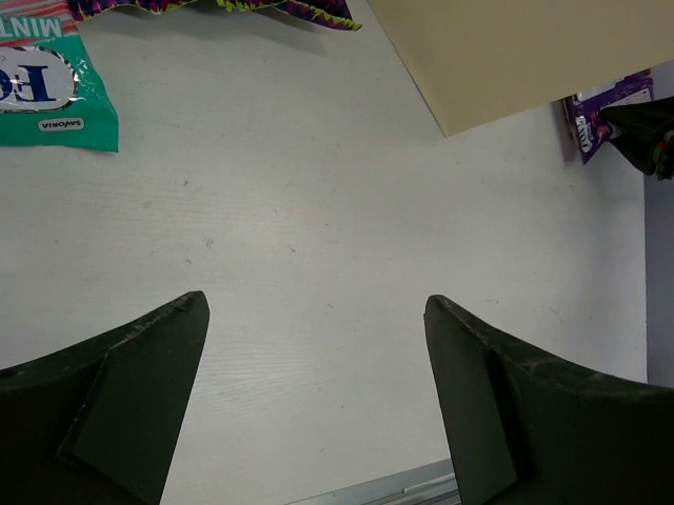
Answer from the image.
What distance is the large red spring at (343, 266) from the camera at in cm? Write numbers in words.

not visible

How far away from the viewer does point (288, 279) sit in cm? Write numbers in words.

thirty-three centimetres

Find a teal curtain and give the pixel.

can't see any teal curtain

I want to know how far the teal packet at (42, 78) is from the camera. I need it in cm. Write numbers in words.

twenty-three centimetres

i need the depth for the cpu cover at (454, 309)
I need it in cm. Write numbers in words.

not found

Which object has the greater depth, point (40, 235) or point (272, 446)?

point (272, 446)

